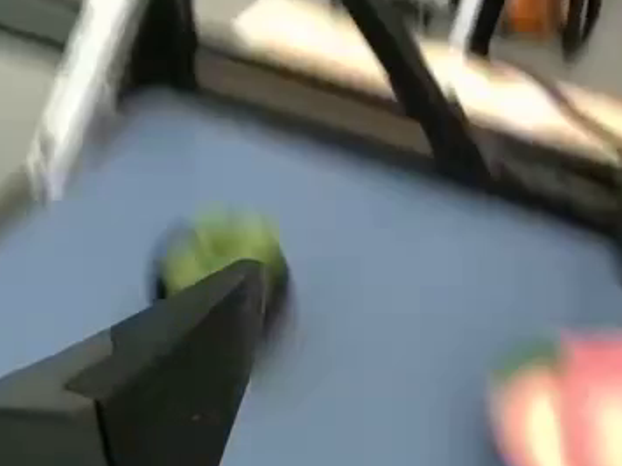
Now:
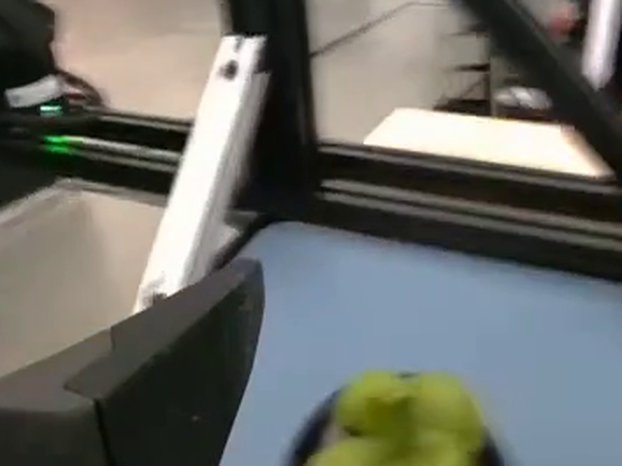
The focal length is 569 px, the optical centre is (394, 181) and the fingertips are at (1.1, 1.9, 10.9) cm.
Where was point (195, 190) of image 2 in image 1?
[81, 77]
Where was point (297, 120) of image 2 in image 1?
[177, 7]
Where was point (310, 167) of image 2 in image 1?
[186, 52]
